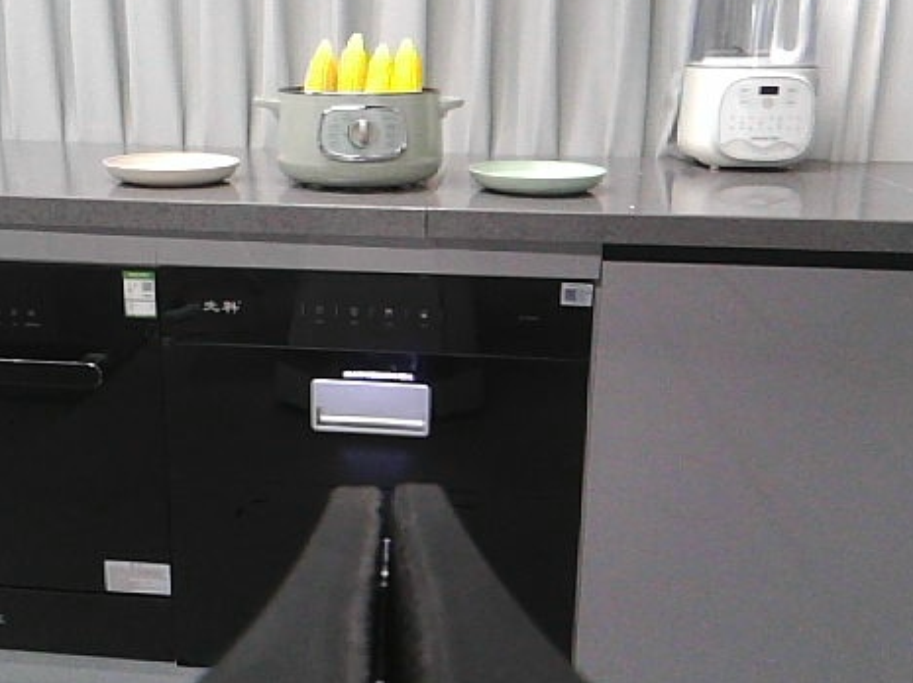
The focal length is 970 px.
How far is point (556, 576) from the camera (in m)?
1.38
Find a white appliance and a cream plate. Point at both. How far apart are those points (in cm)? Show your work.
White appliance: pixel (751, 75), depth ≈ 155.6 cm
Cream plate: pixel (161, 169), depth ≈ 135.9 cm
Offset in the image plane ≈ 91.1 cm
Depth offset = 155.6 − 135.9 = 19.7 cm
Total distance = √(offset in the image plane² + depth offset²) = √(91.1² + 19.7²) = 93.2 cm
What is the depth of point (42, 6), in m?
1.88
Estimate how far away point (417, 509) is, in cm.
10.8
